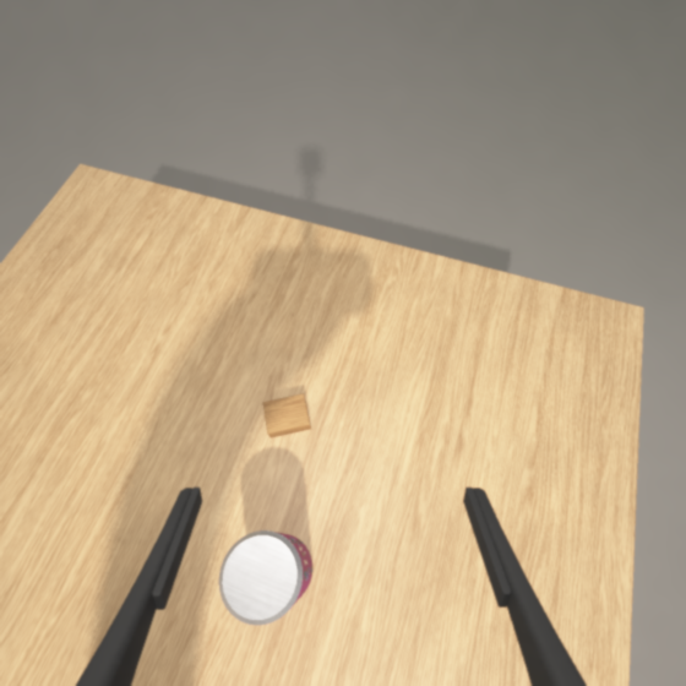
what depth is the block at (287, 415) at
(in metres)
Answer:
0.492
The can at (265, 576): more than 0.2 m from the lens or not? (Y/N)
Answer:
Y
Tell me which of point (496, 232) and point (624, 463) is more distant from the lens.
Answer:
point (496, 232)
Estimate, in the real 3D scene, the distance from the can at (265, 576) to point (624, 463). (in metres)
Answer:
0.411
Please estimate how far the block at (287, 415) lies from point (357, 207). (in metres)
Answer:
1.090
